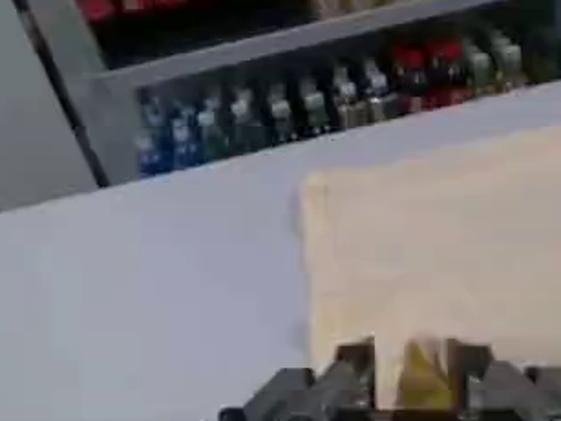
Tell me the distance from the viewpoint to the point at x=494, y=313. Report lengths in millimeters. 275 mm
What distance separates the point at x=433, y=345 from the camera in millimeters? 270 mm
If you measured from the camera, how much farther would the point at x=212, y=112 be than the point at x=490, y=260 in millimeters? 991 mm
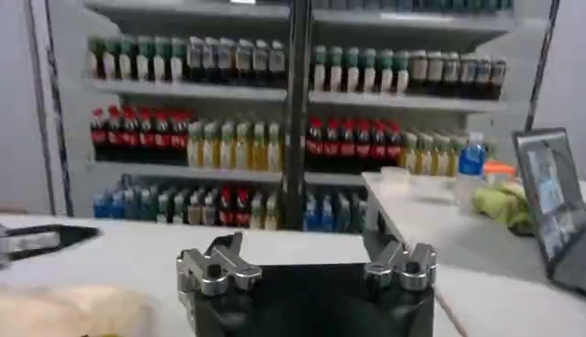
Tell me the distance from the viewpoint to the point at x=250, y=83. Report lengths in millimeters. 1353 mm
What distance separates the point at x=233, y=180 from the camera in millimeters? 1515 mm
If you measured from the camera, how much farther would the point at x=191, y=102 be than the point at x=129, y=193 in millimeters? 226 mm
